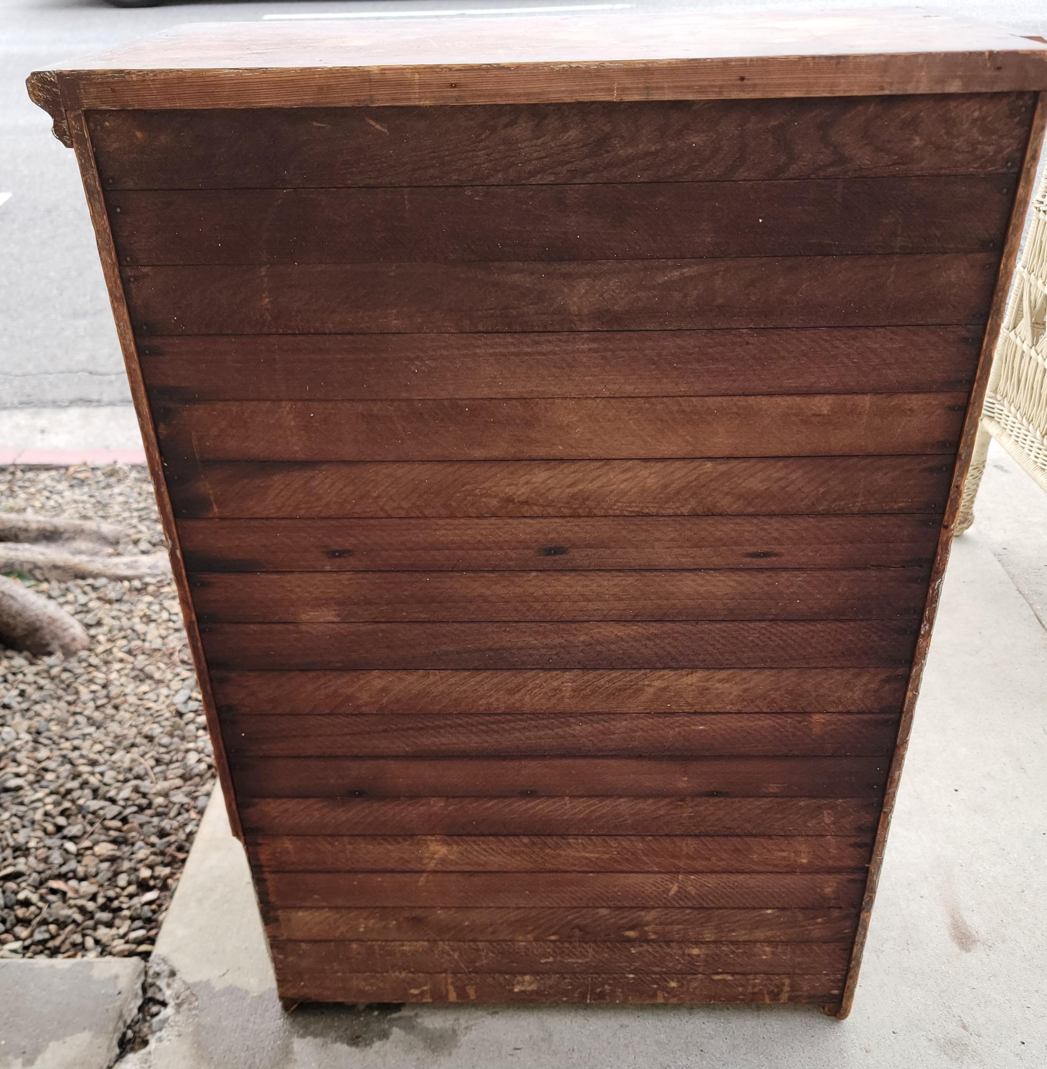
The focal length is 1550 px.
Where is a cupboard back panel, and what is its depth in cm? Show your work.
Pixel: (561, 511)
Endpoints: (536, 999), (581, 107)
Apparent size = sqrt((581 - 536)^2 + (999 - 107)^2) = 893 px
Physical size ≈ 93.7 cm
Depth = focal length * physical size / apparent size = 1550 * 93.7 / 893 = 162.6 cm
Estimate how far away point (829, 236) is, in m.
1.493
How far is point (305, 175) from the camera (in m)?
1.474
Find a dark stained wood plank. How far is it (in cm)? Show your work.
Pixel: (555, 143)
Endpoints: (100, 150), (1023, 131)
Apparent size = sqrt((1023 - 100)^2 + (150 - 131)^2) = 923 px
Physical size ≈ 87.1 cm
Depth = focal length * physical size / apparent size = 1550 * 87.1 / 923 = 146.3 cm
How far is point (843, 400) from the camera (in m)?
1.569
